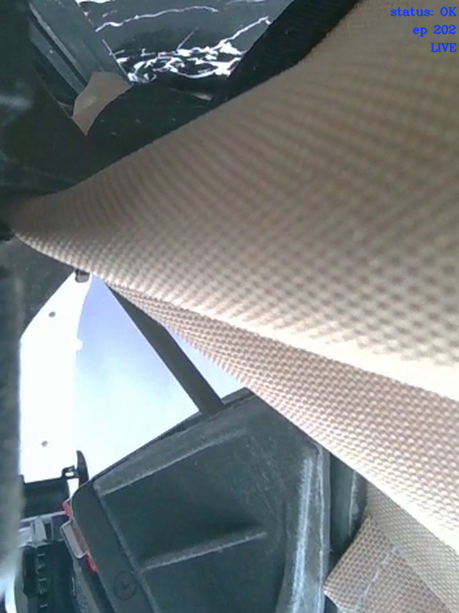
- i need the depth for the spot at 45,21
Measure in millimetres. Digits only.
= 356
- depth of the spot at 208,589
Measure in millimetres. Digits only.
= 151
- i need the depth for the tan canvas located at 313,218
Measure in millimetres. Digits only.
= 54
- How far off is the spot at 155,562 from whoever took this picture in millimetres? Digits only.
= 153
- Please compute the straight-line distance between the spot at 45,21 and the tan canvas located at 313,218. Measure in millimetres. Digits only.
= 380
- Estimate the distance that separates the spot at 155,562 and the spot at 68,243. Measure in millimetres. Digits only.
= 103
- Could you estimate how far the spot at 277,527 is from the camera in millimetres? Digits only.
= 125
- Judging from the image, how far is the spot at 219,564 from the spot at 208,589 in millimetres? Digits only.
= 10
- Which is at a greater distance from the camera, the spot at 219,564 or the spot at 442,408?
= spot at 219,564
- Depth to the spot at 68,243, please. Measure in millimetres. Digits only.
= 80
